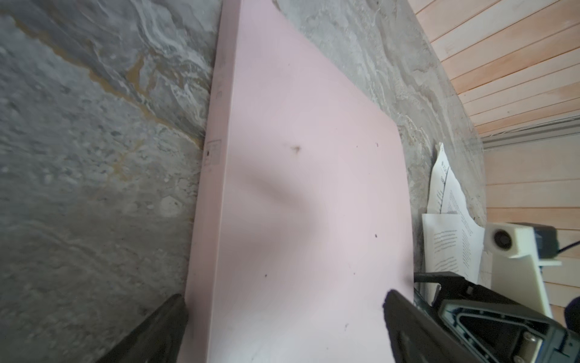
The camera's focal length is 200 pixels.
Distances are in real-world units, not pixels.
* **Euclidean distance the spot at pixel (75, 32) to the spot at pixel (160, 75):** 1.3 in
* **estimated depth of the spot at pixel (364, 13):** 9.6 in
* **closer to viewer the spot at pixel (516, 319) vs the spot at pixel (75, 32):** the spot at pixel (75, 32)
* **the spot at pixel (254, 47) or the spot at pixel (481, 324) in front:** the spot at pixel (254, 47)
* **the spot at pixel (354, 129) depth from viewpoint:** 7.3 in
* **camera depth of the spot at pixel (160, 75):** 4.2 in
